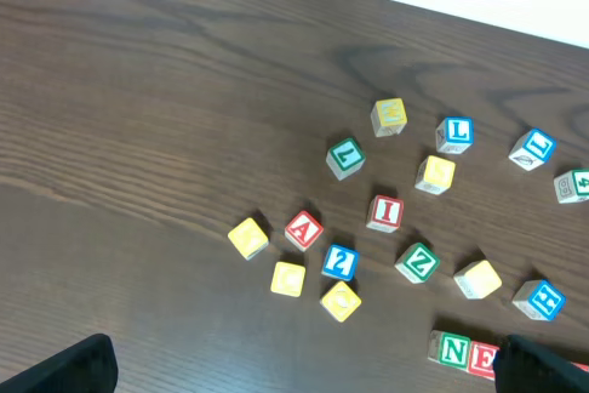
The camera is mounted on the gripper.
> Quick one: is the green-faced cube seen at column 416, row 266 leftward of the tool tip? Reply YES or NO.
NO
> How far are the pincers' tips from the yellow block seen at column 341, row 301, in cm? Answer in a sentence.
Right now, the yellow block seen at column 341, row 301 is 30.1 cm from the gripper tips.
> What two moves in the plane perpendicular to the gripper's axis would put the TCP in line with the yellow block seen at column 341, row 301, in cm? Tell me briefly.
Move 3.9 cm to the right and 17.3 cm down.
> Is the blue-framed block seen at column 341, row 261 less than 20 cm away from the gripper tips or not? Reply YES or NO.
NO
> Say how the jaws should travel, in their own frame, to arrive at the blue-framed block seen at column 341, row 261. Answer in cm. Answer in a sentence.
It's 3.9 cm to the right, 14.1 cm down and 26.8 cm forward.
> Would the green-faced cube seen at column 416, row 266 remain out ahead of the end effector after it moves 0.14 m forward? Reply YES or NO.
YES
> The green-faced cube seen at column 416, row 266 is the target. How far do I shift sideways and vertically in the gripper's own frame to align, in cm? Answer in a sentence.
The gripper should go 11.6 cm to the right and 14.7 cm down.
